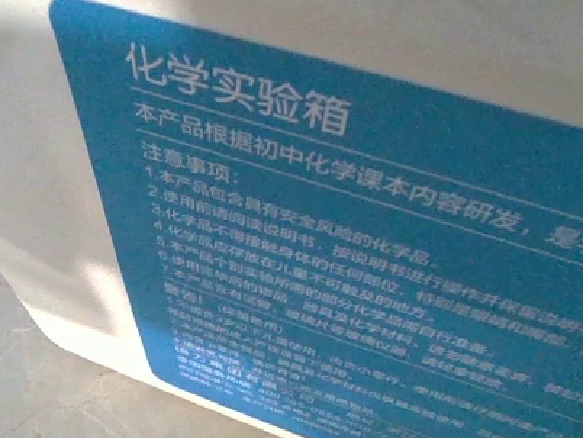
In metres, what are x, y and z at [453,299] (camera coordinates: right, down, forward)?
(0.021, 0.011, 0.075)

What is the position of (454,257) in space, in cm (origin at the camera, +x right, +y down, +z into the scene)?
(2.0, 0.5, 6.9)

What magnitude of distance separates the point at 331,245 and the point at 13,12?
1.84 inches

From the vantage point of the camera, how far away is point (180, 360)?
122 millimetres

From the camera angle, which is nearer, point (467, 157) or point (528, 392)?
point (467, 157)

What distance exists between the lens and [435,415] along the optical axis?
3.89 inches

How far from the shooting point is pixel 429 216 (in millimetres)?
66

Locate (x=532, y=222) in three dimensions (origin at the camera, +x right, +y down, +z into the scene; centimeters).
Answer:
(2.6, 0.0, 6.2)

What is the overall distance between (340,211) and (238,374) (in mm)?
60

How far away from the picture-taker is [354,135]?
62 mm

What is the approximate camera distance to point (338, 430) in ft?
0.389

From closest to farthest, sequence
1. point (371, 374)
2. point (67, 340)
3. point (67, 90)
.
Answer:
point (67, 90) → point (371, 374) → point (67, 340)

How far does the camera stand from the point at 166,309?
107 mm

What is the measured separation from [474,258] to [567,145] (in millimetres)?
19

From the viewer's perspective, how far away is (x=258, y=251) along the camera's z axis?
0.083m

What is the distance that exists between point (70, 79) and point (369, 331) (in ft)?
0.179

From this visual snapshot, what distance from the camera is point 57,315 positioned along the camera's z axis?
13.2 cm

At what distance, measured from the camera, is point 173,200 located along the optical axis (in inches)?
3.19

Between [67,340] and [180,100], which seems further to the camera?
[67,340]

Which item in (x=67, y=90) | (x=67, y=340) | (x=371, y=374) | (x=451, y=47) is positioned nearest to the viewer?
(x=451, y=47)

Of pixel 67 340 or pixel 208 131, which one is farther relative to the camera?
pixel 67 340

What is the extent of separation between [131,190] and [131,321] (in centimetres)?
4.4
